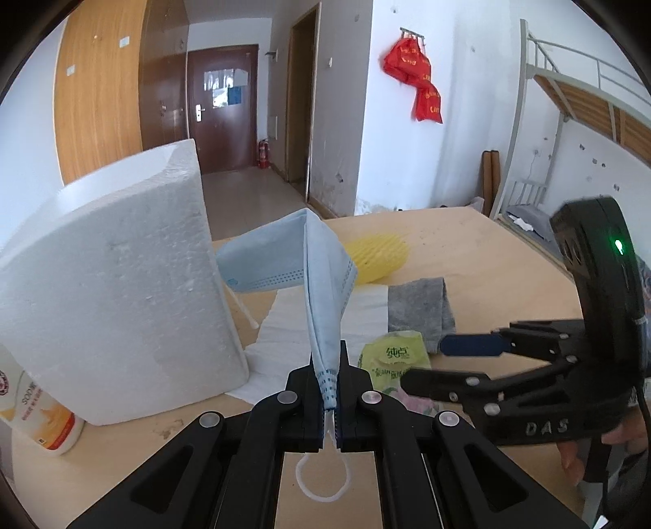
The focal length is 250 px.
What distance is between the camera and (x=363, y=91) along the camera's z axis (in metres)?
1.13

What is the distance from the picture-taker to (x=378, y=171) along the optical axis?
4.897ft

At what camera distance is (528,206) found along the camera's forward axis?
4.322 ft

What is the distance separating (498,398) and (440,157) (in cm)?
198.4

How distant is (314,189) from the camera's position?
6.992 ft

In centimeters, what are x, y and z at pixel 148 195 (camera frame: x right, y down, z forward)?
(-6.7, -3.3, 7.2)

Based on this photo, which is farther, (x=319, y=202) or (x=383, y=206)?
(x=319, y=202)

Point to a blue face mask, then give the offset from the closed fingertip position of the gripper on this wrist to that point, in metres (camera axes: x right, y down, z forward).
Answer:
(322, 276), offset (-0.002, -0.037, -0.034)

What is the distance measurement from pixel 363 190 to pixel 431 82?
2.984ft

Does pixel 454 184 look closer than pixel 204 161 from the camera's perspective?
Yes

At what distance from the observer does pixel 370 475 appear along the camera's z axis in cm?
12.9

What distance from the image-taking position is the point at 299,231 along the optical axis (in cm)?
11.7

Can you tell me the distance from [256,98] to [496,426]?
3.96 m

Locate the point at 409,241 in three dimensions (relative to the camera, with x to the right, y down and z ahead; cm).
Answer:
(12.6, -6.3, 36.4)

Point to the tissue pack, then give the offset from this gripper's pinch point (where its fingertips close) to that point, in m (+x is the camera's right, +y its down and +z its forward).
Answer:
(393, 358), offset (0.050, 0.022, 0.048)

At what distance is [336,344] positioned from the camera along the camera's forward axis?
0.09 meters

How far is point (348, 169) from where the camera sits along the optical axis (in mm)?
1545

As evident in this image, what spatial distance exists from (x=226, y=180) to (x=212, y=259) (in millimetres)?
3312

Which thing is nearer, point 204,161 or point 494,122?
point 494,122

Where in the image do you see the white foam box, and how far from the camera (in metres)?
(122, 293), 0.085 metres
